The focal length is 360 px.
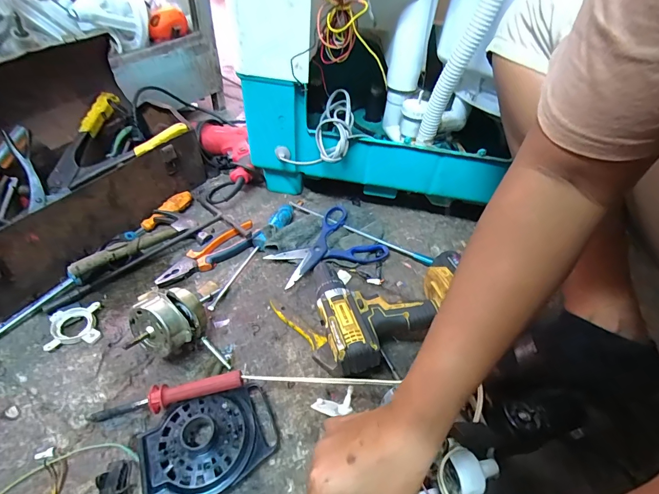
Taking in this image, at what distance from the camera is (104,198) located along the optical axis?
0.563m

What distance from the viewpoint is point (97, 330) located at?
48.5 cm

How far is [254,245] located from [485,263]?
426 millimetres

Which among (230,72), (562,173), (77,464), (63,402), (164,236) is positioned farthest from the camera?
(230,72)

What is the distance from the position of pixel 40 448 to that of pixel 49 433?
0.017 metres

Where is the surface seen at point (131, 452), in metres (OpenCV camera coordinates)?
(-0.219, 0.228, 0.394)

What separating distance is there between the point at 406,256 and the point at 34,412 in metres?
0.563

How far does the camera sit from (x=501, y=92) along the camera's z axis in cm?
45.3

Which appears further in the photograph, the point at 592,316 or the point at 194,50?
the point at 194,50

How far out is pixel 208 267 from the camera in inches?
22.78

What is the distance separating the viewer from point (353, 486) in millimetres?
260

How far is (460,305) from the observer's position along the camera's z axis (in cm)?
28.4

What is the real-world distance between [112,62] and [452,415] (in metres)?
0.796

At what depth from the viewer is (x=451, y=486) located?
325mm

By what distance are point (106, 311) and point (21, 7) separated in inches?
21.66

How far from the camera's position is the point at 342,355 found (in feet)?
1.405

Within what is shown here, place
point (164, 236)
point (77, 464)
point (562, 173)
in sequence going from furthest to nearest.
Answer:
point (164, 236) → point (77, 464) → point (562, 173)

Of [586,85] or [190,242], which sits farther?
[190,242]

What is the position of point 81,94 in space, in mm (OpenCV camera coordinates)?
(-443, -272, 640)

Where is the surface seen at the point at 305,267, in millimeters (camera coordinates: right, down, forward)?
(-39, 35, 589)

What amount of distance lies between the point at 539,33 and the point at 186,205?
1.947 feet

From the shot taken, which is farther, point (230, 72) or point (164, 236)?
point (230, 72)

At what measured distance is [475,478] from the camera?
0.322 metres
